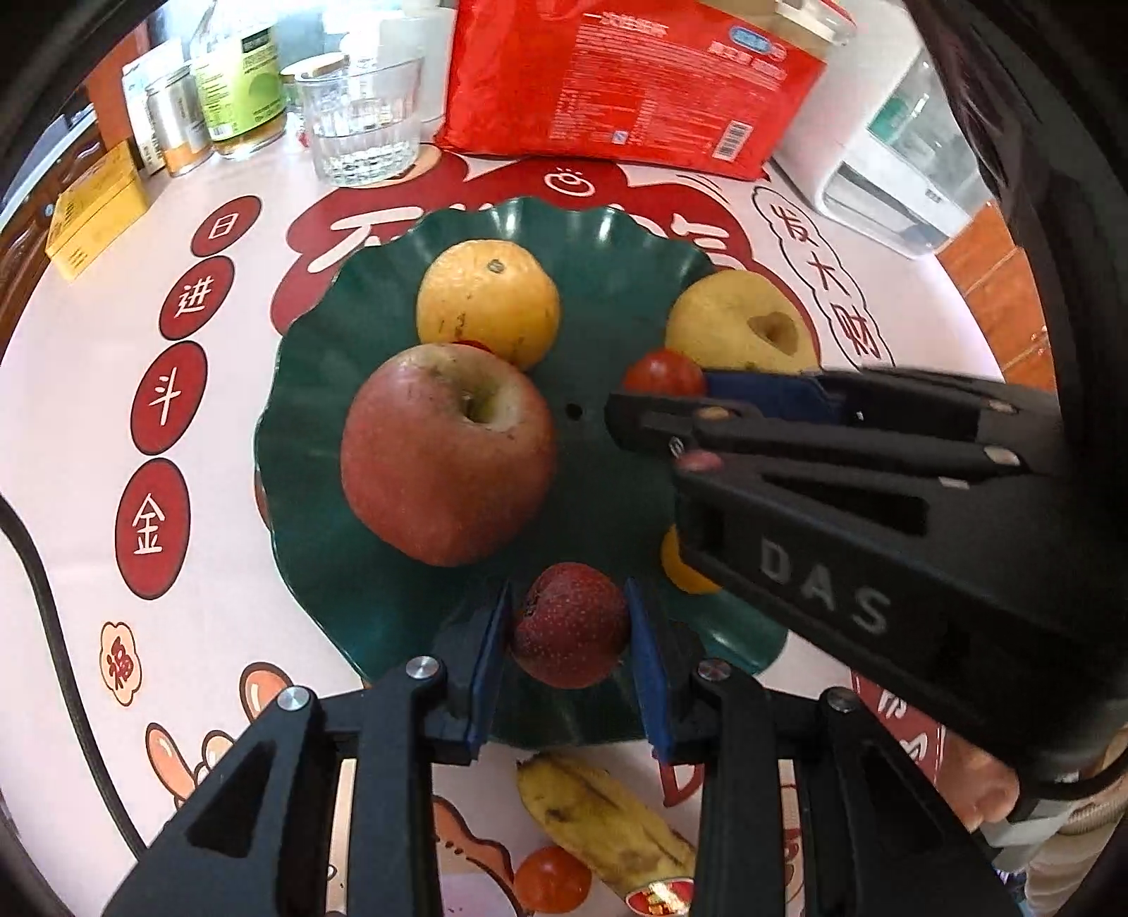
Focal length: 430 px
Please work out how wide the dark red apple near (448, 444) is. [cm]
6.1
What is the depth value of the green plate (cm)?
12.8
